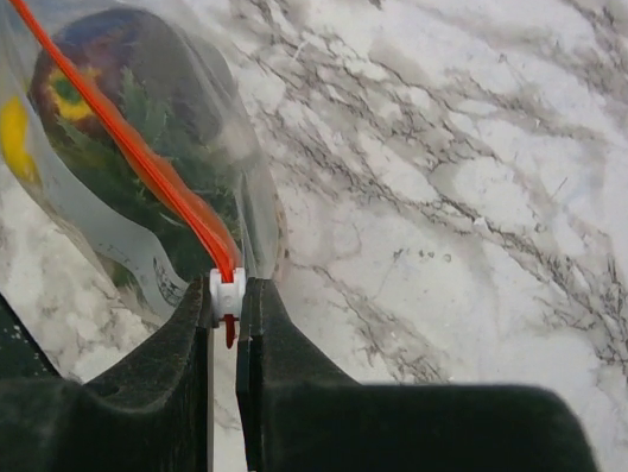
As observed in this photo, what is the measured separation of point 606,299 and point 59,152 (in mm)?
374

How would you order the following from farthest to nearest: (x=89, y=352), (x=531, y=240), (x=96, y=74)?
(x=531, y=240)
(x=89, y=352)
(x=96, y=74)

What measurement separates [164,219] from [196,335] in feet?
0.28

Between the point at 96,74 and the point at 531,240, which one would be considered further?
the point at 531,240

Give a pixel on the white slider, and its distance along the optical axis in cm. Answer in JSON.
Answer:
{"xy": [228, 282], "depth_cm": 13.3}

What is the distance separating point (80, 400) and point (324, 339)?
351 mm

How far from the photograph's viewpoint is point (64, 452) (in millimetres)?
30

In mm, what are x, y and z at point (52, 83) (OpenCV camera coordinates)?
(-95, -55, 176)

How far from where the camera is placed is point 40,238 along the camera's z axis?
1.243ft

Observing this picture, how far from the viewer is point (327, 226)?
39.0 cm

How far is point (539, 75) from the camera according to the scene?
41.7 centimetres

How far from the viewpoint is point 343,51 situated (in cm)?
41.3

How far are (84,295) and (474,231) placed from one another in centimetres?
29.5

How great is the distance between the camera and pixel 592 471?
0.111ft

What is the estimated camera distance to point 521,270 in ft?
1.28

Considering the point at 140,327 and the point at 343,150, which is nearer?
the point at 140,327

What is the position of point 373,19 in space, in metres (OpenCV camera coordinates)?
(0.047, -0.175, 0.419)

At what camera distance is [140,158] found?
16.7 cm
